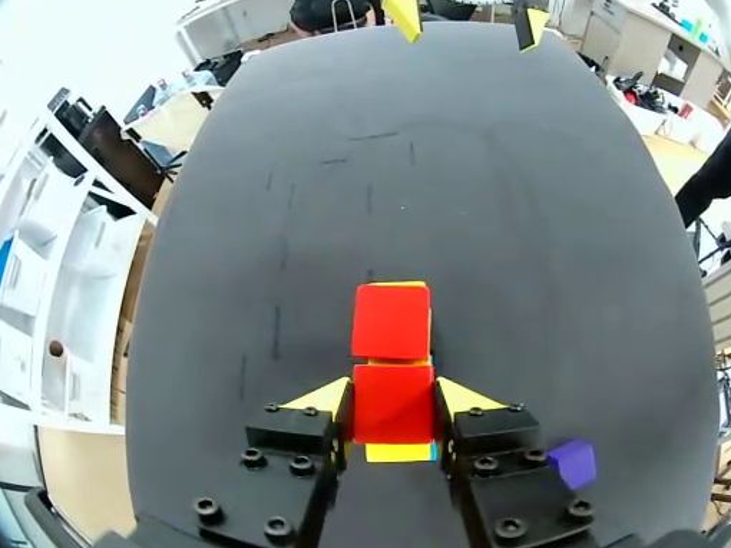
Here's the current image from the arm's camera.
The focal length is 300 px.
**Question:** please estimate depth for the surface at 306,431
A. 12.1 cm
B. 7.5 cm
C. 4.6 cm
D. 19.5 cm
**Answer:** B. 7.5 cm

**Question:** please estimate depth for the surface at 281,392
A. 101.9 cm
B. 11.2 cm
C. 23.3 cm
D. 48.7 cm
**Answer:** C. 23.3 cm

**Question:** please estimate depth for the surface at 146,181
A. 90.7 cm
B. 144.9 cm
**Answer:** B. 144.9 cm

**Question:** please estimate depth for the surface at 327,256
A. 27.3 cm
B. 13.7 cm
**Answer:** A. 27.3 cm

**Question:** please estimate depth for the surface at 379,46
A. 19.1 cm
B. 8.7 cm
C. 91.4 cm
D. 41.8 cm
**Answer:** D. 41.8 cm

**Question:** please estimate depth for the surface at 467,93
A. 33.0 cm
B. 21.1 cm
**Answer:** A. 33.0 cm

